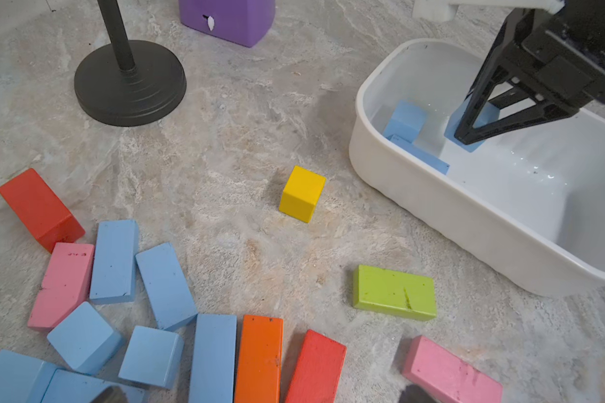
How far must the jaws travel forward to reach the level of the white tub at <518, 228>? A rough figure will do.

About 130mm.

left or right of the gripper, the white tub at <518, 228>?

Right.

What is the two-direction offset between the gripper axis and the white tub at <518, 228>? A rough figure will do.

172mm to the right and 22mm down.

